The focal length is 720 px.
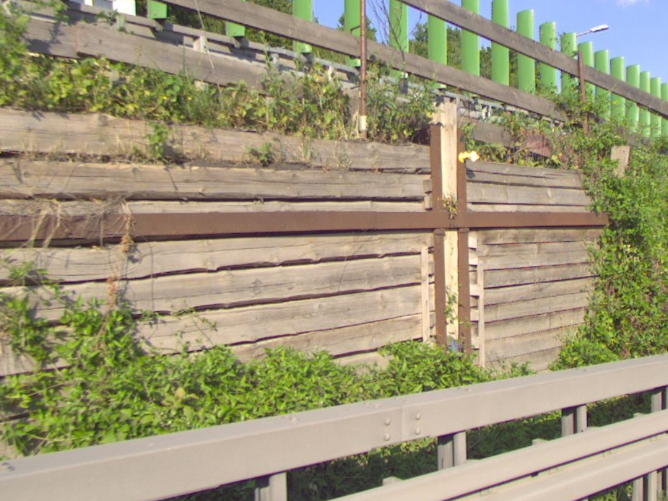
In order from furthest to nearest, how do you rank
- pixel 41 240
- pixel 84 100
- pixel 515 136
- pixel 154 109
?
pixel 515 136, pixel 154 109, pixel 84 100, pixel 41 240

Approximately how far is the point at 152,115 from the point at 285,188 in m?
0.78

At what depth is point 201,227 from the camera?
3.50 meters

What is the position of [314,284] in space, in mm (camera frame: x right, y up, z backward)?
(-107, -179, -3984)

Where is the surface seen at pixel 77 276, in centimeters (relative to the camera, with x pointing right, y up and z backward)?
(-112, -11, -317)

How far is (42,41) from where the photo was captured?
3.30 metres

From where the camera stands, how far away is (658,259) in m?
6.05

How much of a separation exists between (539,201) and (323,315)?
7.63 feet

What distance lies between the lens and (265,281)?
3766 millimetres

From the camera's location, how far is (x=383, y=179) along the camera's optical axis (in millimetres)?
4371

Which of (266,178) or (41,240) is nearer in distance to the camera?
(41,240)

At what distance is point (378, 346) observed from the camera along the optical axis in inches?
171

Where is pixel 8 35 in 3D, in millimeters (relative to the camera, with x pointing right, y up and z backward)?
(-1292, 823, -2893)

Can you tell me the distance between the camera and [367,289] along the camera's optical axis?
4287mm

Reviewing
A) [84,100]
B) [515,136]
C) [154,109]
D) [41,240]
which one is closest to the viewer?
[41,240]

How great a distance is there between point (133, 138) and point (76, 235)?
53 cm

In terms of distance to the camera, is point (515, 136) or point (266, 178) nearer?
point (266, 178)

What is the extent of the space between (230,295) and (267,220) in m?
0.42

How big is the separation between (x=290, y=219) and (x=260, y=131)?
1.57 ft

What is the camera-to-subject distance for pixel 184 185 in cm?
349

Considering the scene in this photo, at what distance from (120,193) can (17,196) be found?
0.44 metres

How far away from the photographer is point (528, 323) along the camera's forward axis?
5.37 meters
